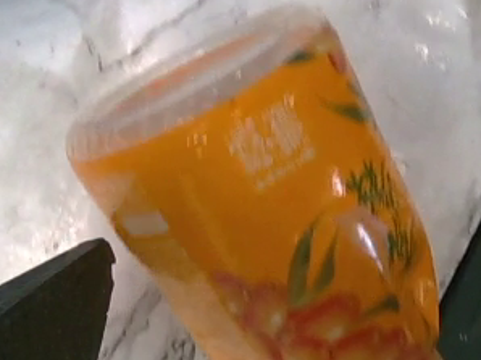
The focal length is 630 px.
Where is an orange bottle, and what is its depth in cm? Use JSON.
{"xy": [238, 168], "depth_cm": 11.2}
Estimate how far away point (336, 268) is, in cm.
12.1
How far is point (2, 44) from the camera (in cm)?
17.4
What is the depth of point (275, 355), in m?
0.127
